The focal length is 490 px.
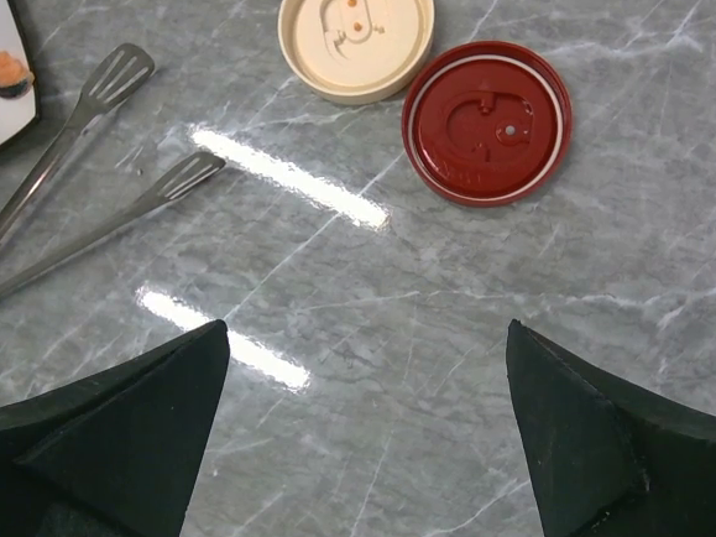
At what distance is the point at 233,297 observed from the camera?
0.381 meters

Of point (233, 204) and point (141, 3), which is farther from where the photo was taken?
point (141, 3)

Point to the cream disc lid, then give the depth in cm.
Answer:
[356,35], 37.2 cm

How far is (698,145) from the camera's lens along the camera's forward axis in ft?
1.068

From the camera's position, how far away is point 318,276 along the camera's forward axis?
0.369m

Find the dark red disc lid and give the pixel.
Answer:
(486, 121)

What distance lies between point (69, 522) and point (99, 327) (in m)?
0.363

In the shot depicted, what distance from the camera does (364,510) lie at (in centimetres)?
35.0

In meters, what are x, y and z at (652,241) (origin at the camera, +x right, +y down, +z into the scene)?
(0.205, -0.019, 0.327)

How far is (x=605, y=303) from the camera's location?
1.082 feet

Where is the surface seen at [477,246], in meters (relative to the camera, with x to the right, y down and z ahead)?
(0.087, -0.016, 0.349)

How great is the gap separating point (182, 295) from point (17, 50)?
248mm

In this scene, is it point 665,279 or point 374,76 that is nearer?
point 665,279

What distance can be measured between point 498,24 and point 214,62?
226mm

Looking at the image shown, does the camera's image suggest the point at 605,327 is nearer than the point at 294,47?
Yes

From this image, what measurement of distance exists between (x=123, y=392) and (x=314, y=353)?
27.6 centimetres

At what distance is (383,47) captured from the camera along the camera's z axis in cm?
36.6

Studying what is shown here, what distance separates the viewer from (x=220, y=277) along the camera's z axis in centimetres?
38.4

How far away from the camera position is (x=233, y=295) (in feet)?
1.250
